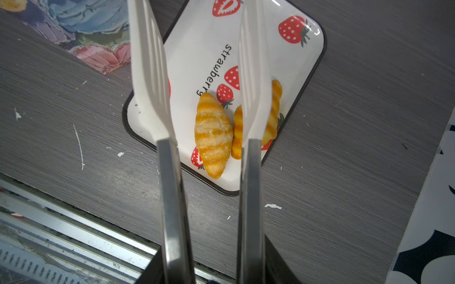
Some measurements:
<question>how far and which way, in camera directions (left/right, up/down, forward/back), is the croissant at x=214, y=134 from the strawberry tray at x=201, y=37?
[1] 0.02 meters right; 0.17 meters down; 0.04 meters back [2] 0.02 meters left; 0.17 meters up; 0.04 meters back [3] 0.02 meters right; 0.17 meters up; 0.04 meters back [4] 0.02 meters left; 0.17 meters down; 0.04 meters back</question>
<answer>1</answer>
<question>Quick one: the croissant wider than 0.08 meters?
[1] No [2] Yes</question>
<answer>1</answer>
